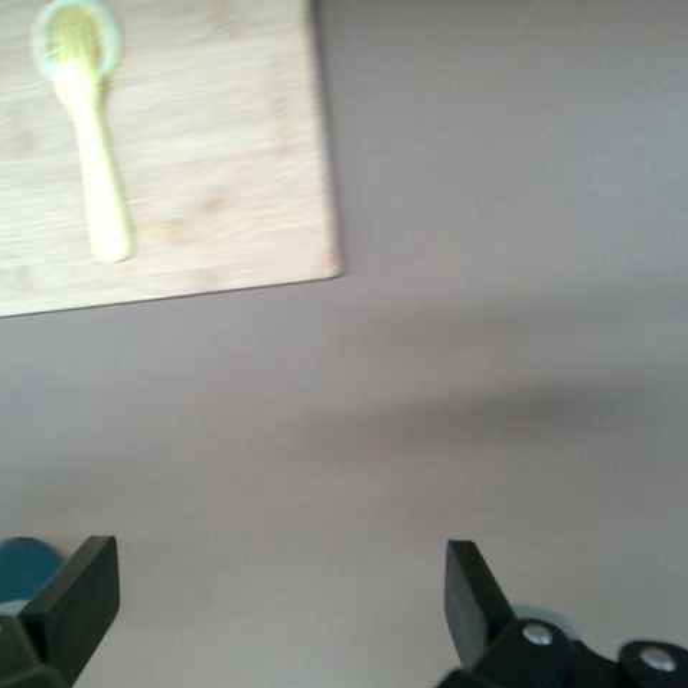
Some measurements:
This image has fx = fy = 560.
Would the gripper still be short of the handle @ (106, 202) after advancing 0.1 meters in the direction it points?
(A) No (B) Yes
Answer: (B)
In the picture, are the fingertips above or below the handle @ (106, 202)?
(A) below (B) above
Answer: (A)
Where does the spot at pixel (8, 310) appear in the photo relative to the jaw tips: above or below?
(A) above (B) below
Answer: (A)
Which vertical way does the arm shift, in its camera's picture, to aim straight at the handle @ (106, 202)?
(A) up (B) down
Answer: (A)
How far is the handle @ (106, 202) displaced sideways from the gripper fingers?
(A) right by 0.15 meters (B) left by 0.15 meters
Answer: (B)
